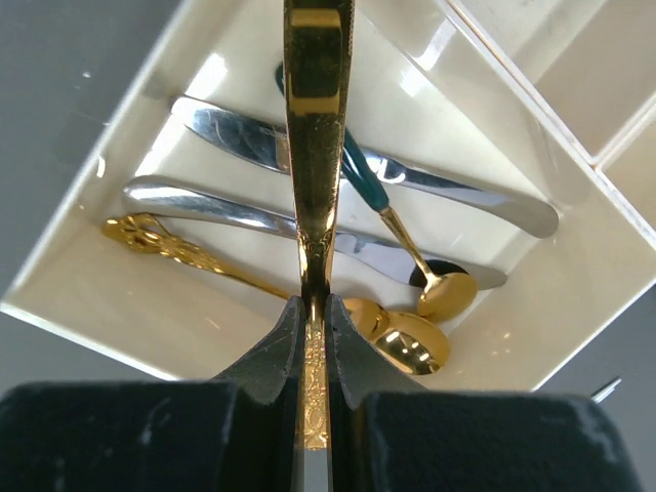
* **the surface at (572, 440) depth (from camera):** 3 cm.
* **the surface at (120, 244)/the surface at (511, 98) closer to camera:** The surface at (511, 98).
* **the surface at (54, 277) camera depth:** 16 cm.
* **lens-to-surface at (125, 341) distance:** 16 cm.
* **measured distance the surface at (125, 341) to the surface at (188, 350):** 3 cm.
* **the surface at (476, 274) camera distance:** 25 cm.
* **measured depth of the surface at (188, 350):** 18 cm.
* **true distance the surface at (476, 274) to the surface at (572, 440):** 23 cm.
